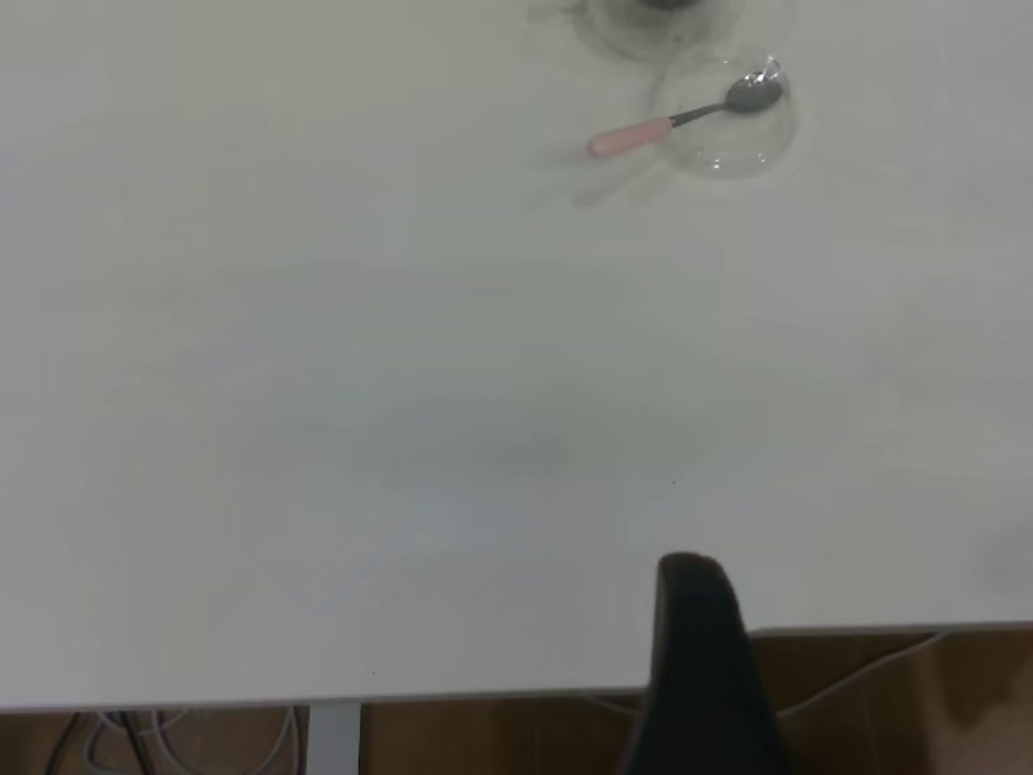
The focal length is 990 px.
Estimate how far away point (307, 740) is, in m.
1.154
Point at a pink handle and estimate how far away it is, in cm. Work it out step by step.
Pixel: (610, 144)
Edge pixels: (590, 149), (671, 126)
Apparent size = sqrt((671 - 590)^2 + (149 - 126)^2) = 84 px
Actual size ≈ 5.0 cm
Distance = focal length * actual size / apparent size = 990 * 5.0 / 84 = 58.9 cm
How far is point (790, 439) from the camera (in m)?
0.500
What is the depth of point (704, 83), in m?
0.596
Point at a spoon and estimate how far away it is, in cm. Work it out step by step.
Pixel: (754, 92)
Edge pixels: (596, 156), (779, 82)
Apparent size = sqrt((779 - 596)^2 + (156 - 82)^2) = 197 px
Actual size ≈ 12.3 cm
Distance = focal length * actual size / apparent size = 990 * 12.3 / 197 = 61.8 cm
